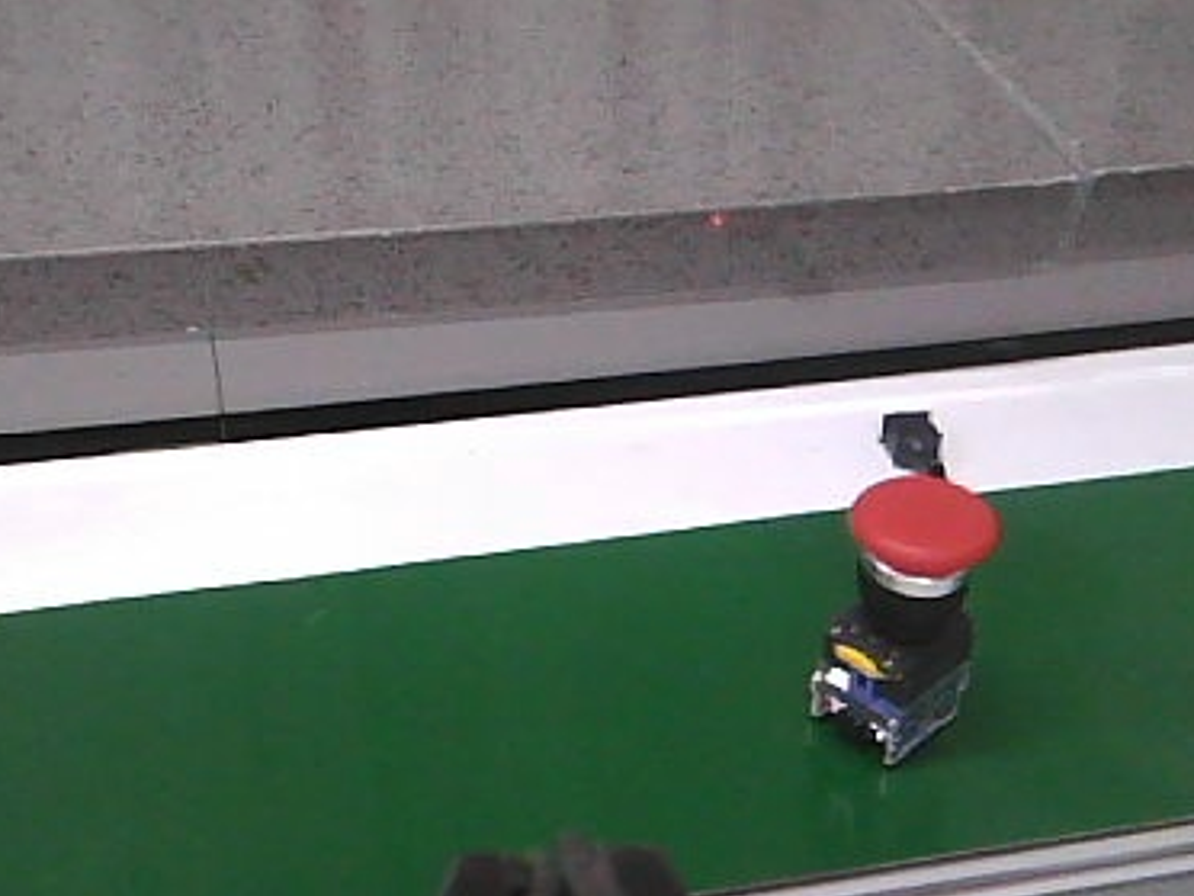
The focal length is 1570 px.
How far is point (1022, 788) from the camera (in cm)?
43.6
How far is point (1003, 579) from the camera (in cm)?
50.3
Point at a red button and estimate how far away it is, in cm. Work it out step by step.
Pixel: (925, 528)
Endpoints: (852, 526), (999, 526)
Apparent span = 999 - 852 = 147 px
Physical span ≈ 3.7 cm
Depth = focal length × physical span / apparent span = 1570 × 3.7 / 147 = 39.5 cm
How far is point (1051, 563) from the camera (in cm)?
50.9
